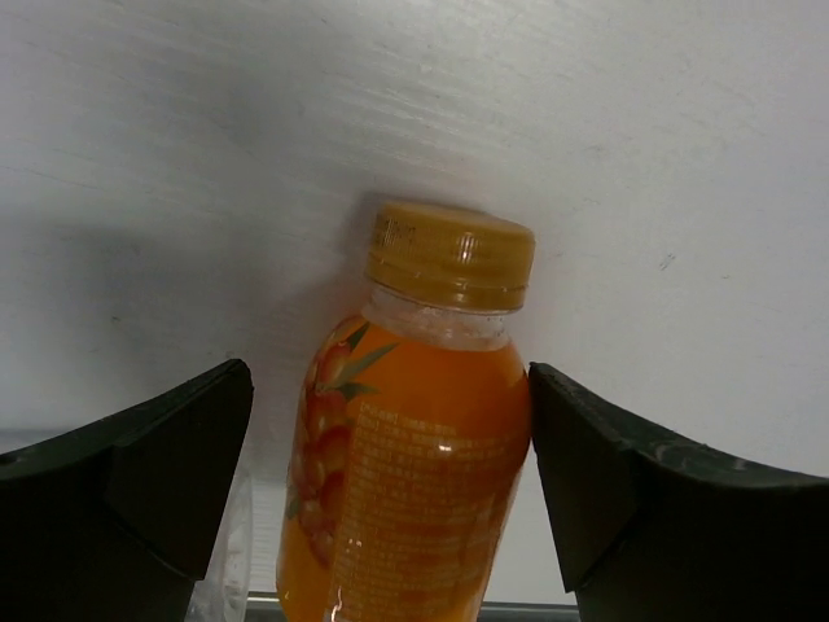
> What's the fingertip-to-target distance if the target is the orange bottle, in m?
0.041 metres.
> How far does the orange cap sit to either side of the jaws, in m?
That's 0.017 metres to the right.
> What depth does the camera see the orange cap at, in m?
Its depth is about 0.112 metres.
